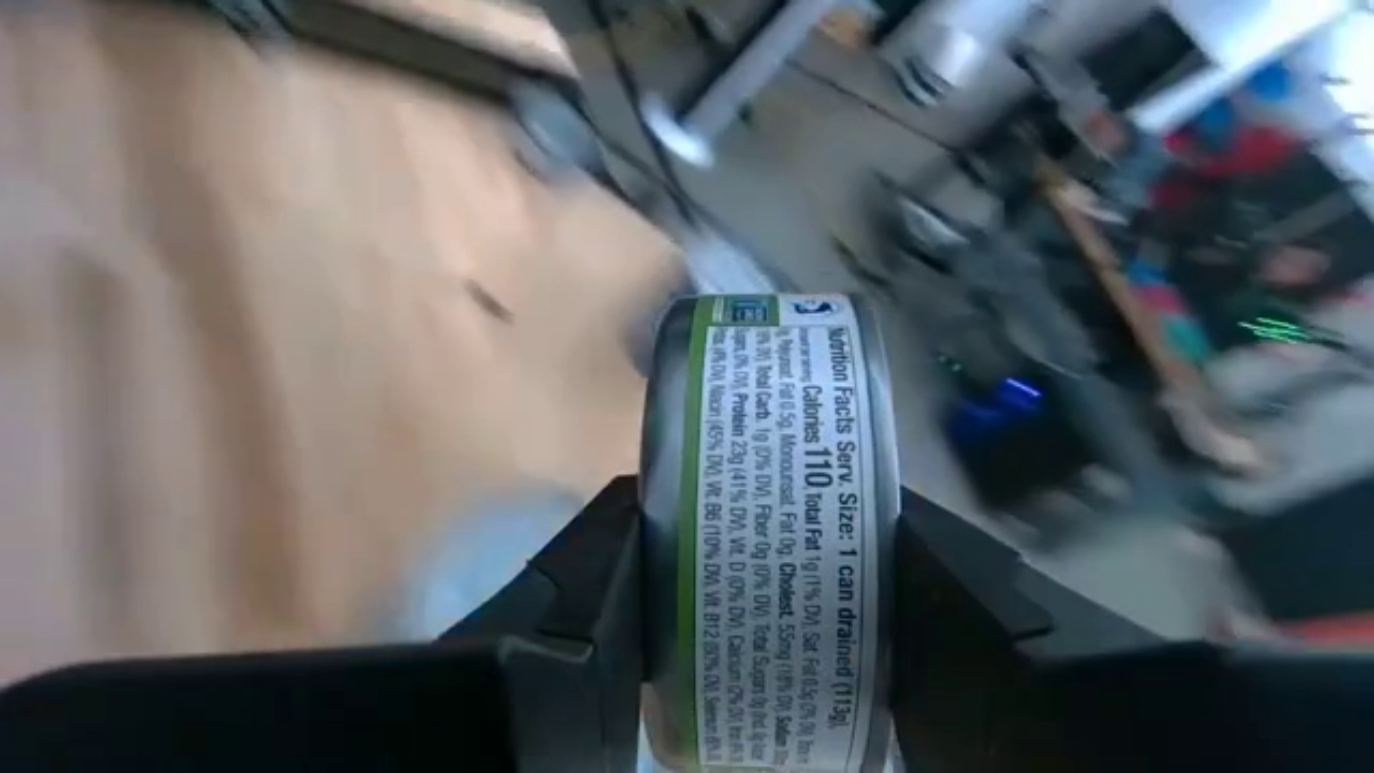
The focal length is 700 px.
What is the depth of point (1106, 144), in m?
2.74
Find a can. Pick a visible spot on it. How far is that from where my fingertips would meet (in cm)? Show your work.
Where the fingertips would meet: pixel (767, 508), depth ≈ 10.9 cm
Can: pixel (769, 484), depth ≈ 8.8 cm
Ahead = object depth − fingertip depth = 8.8 − 10.9 = -2.1 cm
Right of the fingertips ≈ -0.2 cm
Down from the fingertips ≈ -0.7 cm
Straight-line distance = √(ahead² + right² + down²) = √((-2.1)² + (-0.2)² + (-0.7)²) = 2.2 cm
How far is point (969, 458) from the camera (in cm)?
252.0
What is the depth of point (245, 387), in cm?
40.7
